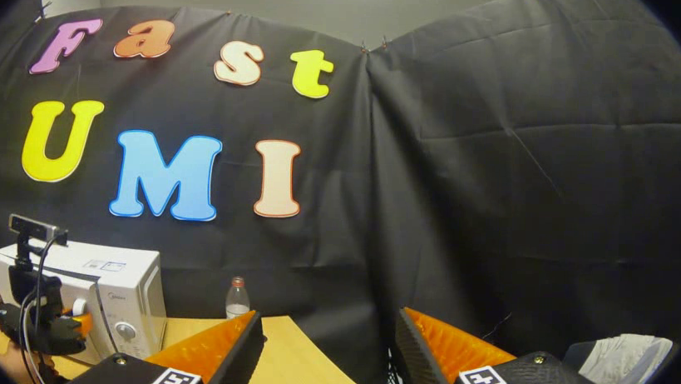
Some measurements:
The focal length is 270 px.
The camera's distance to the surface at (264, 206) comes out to 88.3 centimeters.
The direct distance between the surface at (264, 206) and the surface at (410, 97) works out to 69.9 centimeters.
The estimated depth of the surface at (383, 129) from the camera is 101.1 centimeters.
